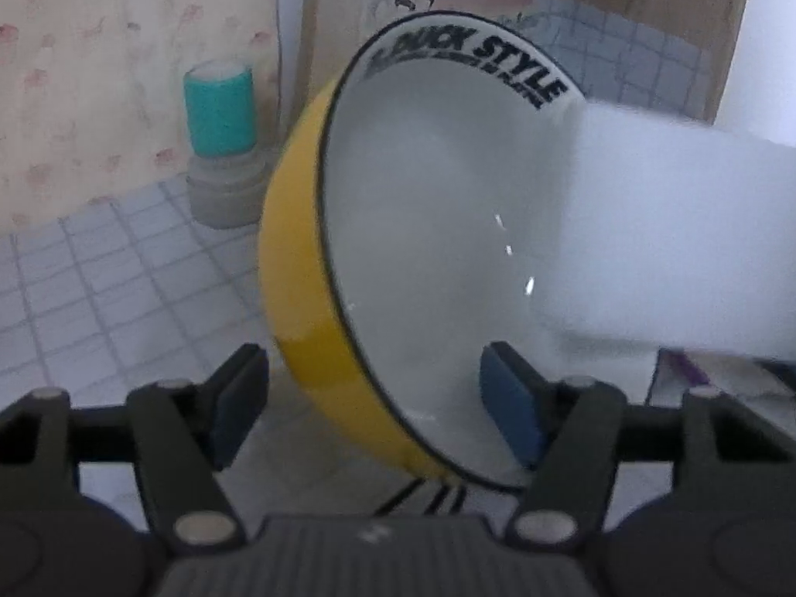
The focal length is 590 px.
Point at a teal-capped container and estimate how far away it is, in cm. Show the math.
Location: (217, 87)
Opposite edges: (186, 111), (254, 103)
Size in pixels = √((254 − 186)² + (111 − 103)²) = 68 px
Real size ≈ 2.6 cm
Depth = focal length × real size / size in pixels = 590 × 2.6 / 68 = 22.6 cm
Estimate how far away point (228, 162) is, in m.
0.221
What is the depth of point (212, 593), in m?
0.048
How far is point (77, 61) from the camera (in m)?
0.203
